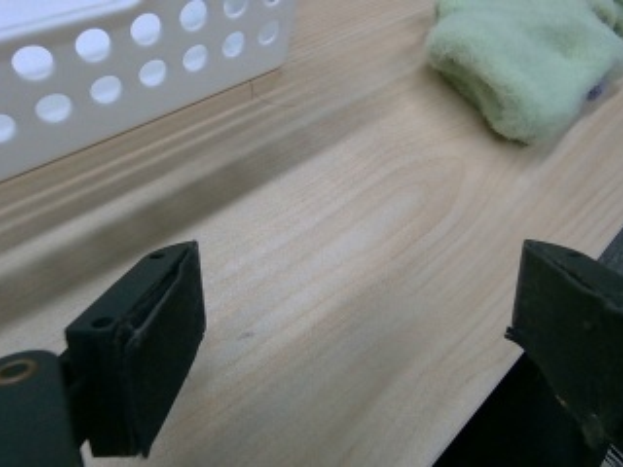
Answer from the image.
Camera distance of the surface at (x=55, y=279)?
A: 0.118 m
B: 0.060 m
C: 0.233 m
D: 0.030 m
A
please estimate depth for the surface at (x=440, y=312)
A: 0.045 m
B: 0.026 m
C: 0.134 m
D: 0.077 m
C
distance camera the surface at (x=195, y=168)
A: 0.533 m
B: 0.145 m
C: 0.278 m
B
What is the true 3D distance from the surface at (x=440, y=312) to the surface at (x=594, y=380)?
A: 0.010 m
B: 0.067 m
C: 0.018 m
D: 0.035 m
B
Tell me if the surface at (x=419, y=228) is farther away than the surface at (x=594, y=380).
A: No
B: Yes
B
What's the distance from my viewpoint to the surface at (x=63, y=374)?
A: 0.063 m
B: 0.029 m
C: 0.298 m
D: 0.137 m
A
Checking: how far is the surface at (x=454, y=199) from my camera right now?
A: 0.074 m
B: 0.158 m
B
